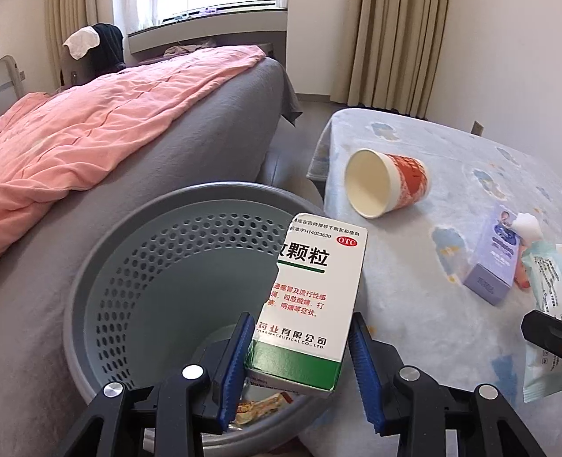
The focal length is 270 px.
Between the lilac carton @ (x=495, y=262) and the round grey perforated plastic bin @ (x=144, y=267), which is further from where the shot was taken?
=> the round grey perforated plastic bin
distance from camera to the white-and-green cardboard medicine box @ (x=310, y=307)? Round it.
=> approximately 10 centimeters
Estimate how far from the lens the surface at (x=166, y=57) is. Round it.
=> approximately 177 centimeters
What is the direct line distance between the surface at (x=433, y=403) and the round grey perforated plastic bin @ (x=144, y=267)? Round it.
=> approximately 32 centimeters
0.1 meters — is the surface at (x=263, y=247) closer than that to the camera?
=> no
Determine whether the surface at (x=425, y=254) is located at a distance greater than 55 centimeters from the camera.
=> no
